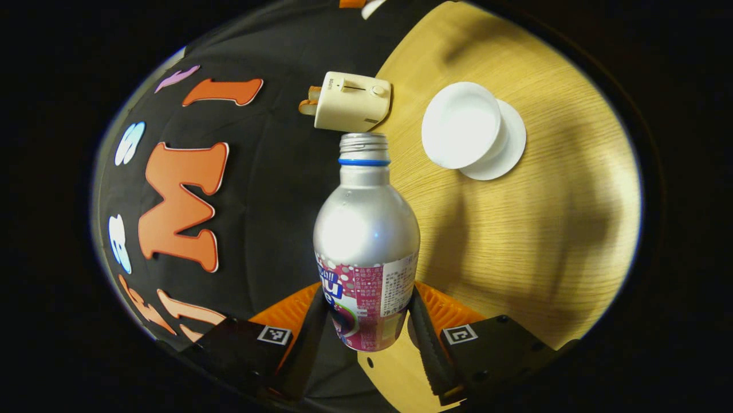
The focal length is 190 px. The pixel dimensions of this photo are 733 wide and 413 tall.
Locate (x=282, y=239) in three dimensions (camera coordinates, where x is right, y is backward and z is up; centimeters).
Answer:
(-20.2, -40.7, -8.6)

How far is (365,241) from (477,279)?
0.447ft

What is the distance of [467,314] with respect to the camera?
0.078 meters

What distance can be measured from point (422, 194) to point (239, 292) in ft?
1.582

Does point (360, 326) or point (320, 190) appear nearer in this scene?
point (360, 326)

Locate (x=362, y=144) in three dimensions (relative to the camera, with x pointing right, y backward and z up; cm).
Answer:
(-0.2, -8.3, 3.5)

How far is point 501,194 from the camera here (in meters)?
0.128

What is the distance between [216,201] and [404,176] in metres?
0.430

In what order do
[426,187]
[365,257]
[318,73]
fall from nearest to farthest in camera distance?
[365,257] < [426,187] < [318,73]

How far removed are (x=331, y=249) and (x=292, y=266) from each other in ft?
1.282

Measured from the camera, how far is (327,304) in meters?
0.111

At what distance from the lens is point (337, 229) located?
85 millimetres

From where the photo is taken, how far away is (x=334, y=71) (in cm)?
35.3

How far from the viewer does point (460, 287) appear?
15.6 cm

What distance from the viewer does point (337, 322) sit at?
107mm

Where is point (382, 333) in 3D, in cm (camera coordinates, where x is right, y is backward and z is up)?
(1.2, -9.9, -9.9)

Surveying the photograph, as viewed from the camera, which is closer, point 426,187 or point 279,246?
point 426,187

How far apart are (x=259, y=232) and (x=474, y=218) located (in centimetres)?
42.9

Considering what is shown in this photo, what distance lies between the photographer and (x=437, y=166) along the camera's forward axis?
218 mm

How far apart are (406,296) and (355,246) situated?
0.186 ft

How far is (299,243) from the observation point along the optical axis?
0.426m

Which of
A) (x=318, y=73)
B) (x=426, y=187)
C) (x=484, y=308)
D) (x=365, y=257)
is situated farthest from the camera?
(x=318, y=73)

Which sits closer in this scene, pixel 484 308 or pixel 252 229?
pixel 484 308
